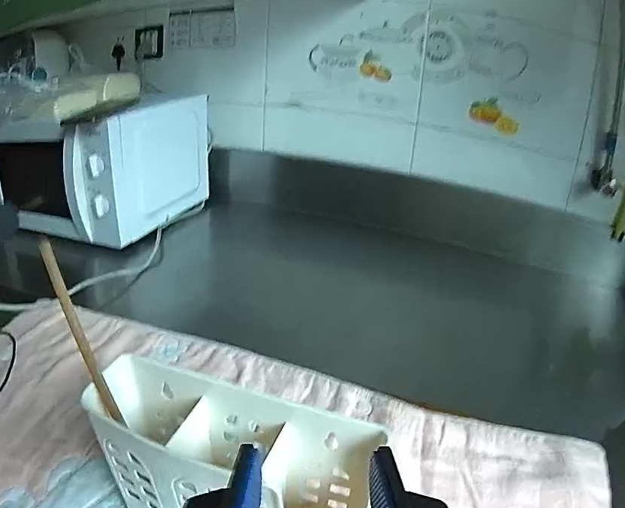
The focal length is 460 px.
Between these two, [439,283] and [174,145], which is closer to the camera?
[439,283]

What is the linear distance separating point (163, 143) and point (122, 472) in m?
0.679

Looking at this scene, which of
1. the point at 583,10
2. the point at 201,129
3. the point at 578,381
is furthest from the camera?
the point at 201,129

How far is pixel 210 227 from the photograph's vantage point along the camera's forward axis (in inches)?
36.37

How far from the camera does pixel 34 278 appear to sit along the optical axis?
28.19 inches

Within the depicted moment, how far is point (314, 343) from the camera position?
1.935 ft

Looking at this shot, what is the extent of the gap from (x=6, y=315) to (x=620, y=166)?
1.130 meters

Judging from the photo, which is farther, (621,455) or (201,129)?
(201,129)

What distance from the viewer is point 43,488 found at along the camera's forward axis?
0.334 meters

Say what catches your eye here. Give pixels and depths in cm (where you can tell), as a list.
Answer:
- cream three-compartment utensil holder [231,456]
- pink towel [463,472]: 38.9 cm
- steel counter [388,282]: 75.5 cm

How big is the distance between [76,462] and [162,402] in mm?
160

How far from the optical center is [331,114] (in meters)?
0.944

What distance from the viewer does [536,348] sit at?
61.3cm

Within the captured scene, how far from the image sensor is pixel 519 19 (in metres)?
0.737

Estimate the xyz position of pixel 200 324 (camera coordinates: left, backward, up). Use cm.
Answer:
(15.3, -61.3, -9.3)

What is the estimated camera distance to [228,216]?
977mm

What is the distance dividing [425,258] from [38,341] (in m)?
0.666

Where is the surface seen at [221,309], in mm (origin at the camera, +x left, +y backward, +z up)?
(129, -648, -78)
